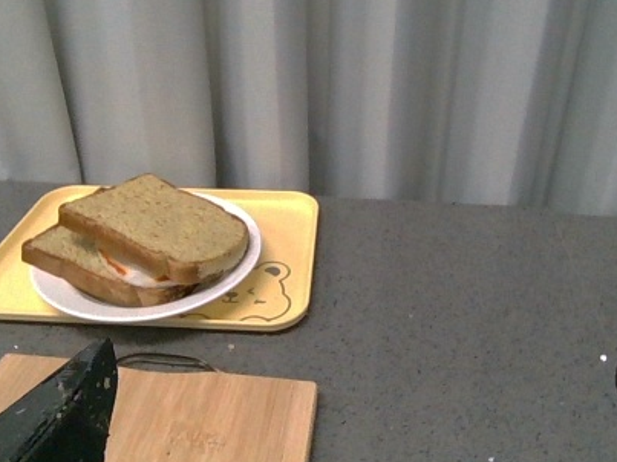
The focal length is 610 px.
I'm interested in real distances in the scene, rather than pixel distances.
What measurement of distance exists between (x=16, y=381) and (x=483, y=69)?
529 millimetres

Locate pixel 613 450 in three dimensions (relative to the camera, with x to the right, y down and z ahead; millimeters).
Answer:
(204, 147, 410)

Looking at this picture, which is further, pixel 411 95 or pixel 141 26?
pixel 411 95

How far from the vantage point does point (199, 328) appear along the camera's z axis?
0.513 m

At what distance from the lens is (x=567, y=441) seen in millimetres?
417

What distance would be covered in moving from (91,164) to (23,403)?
0.706 metres

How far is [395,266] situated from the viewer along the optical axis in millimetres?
590

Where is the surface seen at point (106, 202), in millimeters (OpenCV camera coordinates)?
(-177, -25, 533)

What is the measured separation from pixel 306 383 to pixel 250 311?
0.108m

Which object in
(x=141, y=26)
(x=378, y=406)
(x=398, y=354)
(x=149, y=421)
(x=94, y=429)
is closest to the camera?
(x=94, y=429)

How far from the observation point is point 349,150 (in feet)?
2.356

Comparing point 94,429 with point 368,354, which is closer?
point 94,429

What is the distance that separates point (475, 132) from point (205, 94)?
1.002 feet

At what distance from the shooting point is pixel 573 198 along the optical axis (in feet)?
2.347

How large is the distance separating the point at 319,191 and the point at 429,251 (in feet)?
0.651

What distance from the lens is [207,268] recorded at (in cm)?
49.6

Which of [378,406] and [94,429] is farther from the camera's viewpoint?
[378,406]

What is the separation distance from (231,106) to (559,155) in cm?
38.1

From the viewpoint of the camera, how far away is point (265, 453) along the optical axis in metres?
0.374

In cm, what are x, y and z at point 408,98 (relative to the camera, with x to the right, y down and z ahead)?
(10.9, -14.5, 66.6)

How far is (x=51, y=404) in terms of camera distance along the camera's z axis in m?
0.080

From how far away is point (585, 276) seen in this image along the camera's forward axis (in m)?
0.580

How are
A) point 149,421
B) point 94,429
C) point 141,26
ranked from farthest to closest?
point 141,26 > point 149,421 > point 94,429
